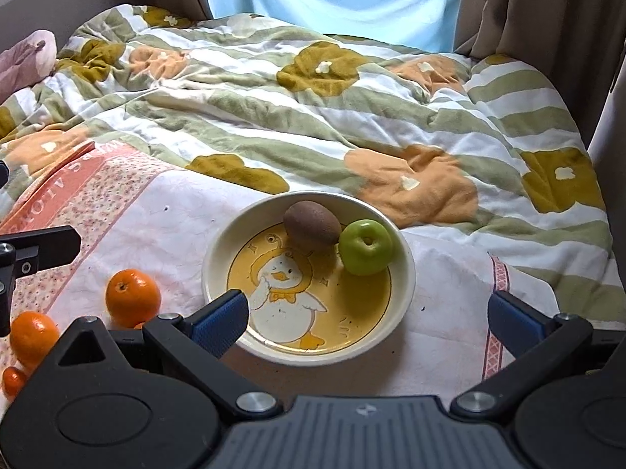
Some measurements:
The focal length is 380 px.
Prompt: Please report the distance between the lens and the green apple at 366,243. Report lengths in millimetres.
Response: About 356mm.

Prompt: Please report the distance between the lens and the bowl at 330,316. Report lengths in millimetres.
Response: About 338mm.

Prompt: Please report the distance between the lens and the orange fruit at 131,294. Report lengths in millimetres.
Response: About 290mm.

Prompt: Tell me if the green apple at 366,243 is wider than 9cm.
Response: No

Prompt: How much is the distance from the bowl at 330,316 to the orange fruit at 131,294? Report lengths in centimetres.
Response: I get 18.9cm.

